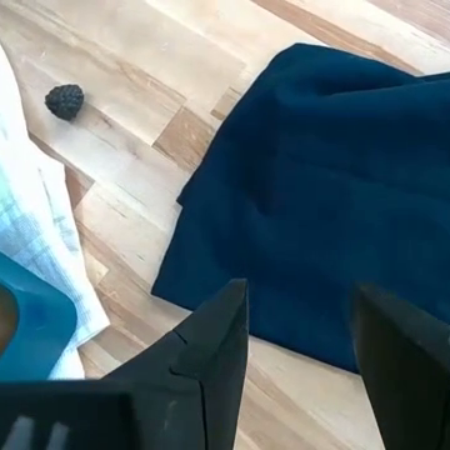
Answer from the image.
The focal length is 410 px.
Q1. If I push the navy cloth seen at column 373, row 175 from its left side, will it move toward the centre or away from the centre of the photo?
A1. away from the centre

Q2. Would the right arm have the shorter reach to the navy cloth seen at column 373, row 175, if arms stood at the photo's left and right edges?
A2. yes

